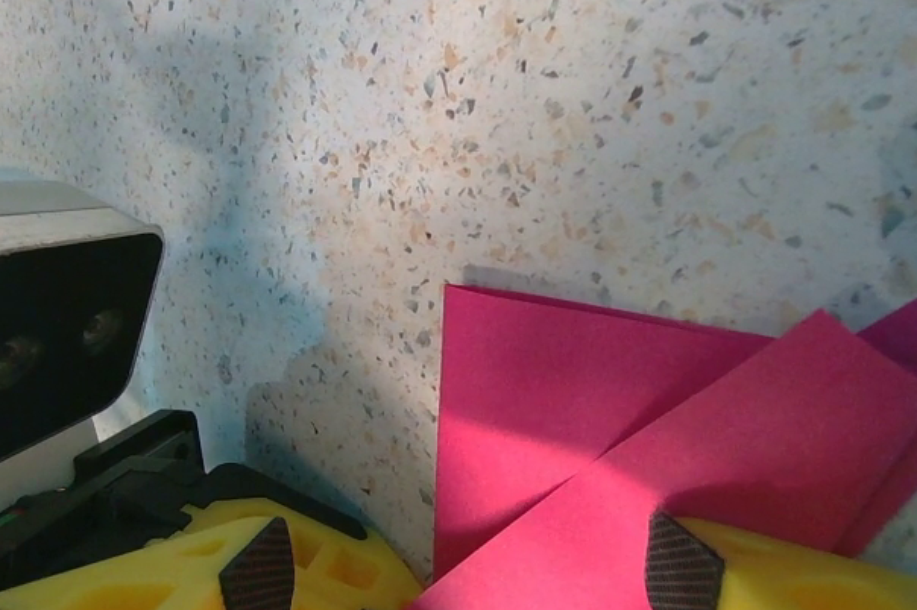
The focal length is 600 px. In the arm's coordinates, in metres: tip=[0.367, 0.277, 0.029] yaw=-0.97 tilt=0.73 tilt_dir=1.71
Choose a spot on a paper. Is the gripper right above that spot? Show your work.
Paper: pixel (781, 449)
Where the gripper would land: (526, 510)
Error right in the picture ≈ 0.039 m
Error up in the picture ≈ 0.020 m
Picture right, in the arm's axes = (cos(yaw), sin(yaw)) = (cos(-0.97), sin(-0.97)) = (0.565, -0.825)
Picture up, in the arm's axes = (-sin(yaw), cos(yaw)) = (0.825, 0.565)
Move = error right × picture right + error up × picture up = 0.039 × (0.565, -0.825) + 0.020 × (0.825, 0.565) = (0.039, -0.021) m
Target = tip + move = (0.367, 0.277) + (0.039, -0.021) = (0.406, 0.256) m
Length of the move = √(0.039² + (-0.021)²) = 0.044 m
Lined up (within 0.02 m)? 0.044 ≥ 0.02, so no
